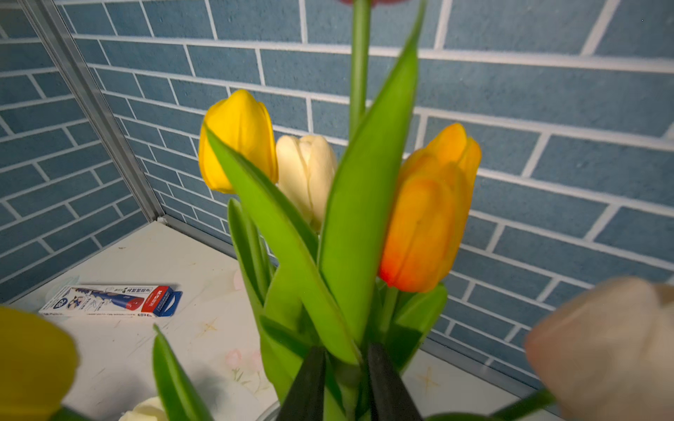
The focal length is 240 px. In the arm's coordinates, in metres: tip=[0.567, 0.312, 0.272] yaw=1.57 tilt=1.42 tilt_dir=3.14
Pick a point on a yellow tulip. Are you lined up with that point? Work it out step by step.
Yellow tulip: at (237, 119)
Going straight down, the gripper lands: below the image
Offset right in the image: about -0.046 m
Offset up in the image: about 0.056 m
Image right, in the arm's axes = (cos(yaw), sin(yaw)) = (cos(1.57), sin(1.57)) = (0.001, 1.000)
Image up, in the arm's axes = (-sin(yaw), cos(yaw)) = (-1.000, 0.001)
Move = offset right * image right + offset up * image up = -0.046 * (0.001, 1.000) + 0.056 * (-1.000, 0.001) = (-0.056, -0.046) m
Target = tip + move = (0.567, 0.312) + (-0.056, -0.046) = (0.511, 0.266) m
Length of the move = sqrt((-0.056)^2 + (-0.046)^2) = 0.072 m
Lined up (within 0.02 m)? 0.072 >= 0.02, so no
